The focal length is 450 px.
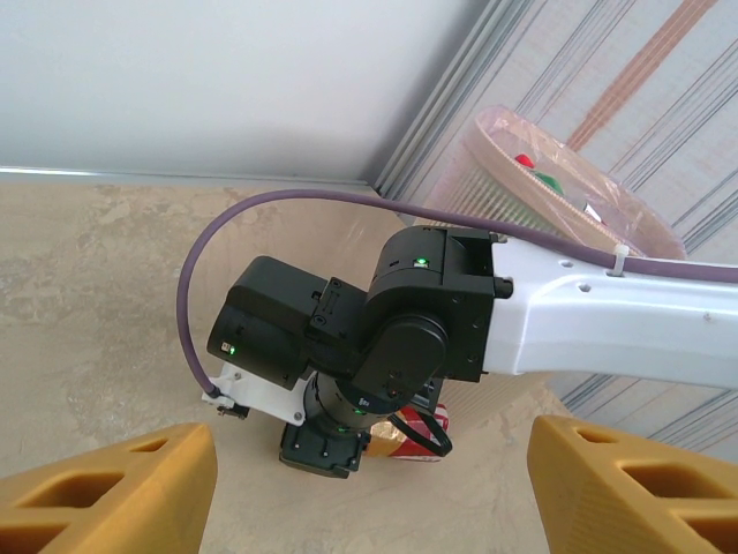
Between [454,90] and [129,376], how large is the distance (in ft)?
2.401

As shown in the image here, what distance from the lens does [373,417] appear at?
11.06 inches

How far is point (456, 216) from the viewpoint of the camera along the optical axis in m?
0.294

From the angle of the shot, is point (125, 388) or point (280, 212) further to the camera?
point (280, 212)

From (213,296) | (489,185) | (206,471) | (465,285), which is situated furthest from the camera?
(213,296)

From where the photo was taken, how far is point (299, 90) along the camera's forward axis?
0.739 metres

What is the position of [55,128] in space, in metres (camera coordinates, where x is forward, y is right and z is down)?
(0.565, -0.392, -0.185)

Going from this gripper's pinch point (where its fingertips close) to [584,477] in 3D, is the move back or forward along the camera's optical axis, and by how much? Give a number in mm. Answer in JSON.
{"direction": "back", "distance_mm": 22}

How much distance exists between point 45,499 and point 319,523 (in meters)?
0.367

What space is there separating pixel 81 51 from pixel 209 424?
1.487 feet

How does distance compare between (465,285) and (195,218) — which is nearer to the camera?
(465,285)

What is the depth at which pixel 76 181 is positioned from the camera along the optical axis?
1.738ft

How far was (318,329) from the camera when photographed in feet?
0.808

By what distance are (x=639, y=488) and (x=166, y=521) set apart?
0.073 meters

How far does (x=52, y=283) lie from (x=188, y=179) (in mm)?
275

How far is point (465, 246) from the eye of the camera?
249 mm

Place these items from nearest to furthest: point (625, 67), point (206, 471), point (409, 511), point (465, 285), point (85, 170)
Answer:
point (206, 471) → point (465, 285) → point (409, 511) → point (85, 170) → point (625, 67)

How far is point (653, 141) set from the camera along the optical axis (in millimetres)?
652

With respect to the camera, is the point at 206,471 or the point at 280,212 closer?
the point at 206,471

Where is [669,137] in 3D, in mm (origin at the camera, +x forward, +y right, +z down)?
(639, 438, -195)

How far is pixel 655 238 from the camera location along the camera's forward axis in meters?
0.488

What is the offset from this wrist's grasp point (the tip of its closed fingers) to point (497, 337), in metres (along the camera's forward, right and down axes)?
(0.126, 0.064, -0.003)

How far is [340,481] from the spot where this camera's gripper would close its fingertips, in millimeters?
369

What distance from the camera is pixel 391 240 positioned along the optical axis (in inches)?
10.54

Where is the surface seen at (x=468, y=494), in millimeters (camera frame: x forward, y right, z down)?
(488, 114, 241)

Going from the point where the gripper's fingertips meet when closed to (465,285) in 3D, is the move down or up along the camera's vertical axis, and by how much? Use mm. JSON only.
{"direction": "up", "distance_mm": 29}

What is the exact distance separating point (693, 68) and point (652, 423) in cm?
51.9
